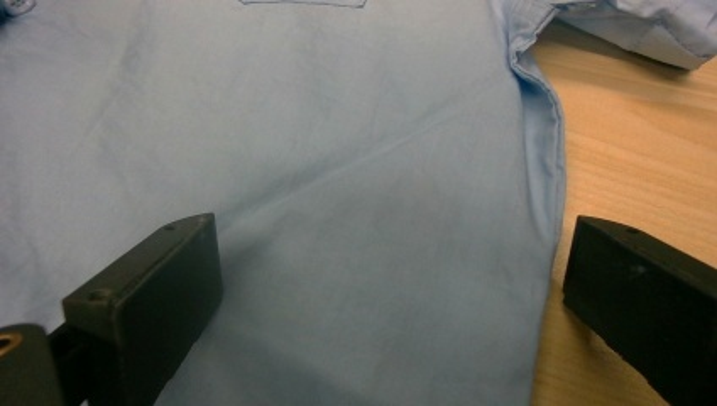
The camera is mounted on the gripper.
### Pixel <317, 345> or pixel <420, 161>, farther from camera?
pixel <420, 161>

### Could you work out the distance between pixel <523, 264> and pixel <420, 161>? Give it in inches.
1.6

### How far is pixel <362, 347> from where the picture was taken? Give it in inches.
3.5

